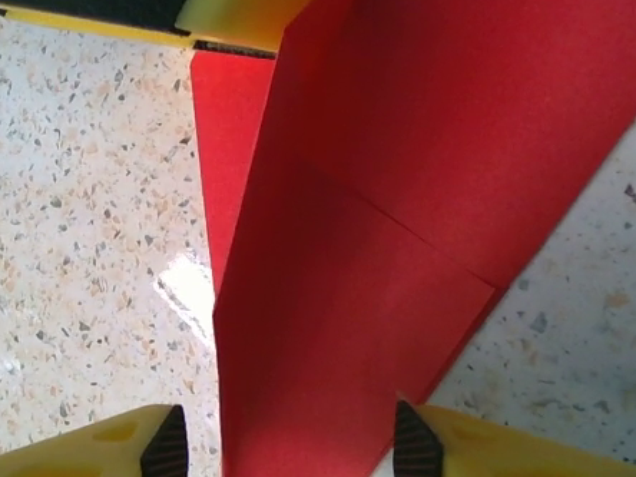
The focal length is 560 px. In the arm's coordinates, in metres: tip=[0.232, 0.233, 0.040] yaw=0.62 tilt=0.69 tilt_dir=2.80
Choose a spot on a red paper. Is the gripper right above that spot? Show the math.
Red paper: pixel (463, 76)
Spot straight below the gripper: (354, 394)
Error right in the image: about 0.026 m
Error up in the image: about 0.066 m
Image right, in the arm's axes = (cos(yaw), sin(yaw)) = (cos(0.62), sin(0.62)) = (0.814, 0.581)
Image up, in the arm's axes = (-sin(yaw), cos(yaw)) = (-0.581, 0.814)
Move = error right * image right + error up * image up = 0.026 * (0.814, 0.581) + 0.066 * (-0.581, 0.814) = (-0.017, 0.069) m
Target = tip + move = (0.232, 0.233) + (-0.017, 0.069) = (0.215, 0.302) m
Length of the move = sqrt((-0.017)^2 + 0.069^2) = 0.071 m
Lined up (within 0.02 m)? 0.071 >= 0.02, so no
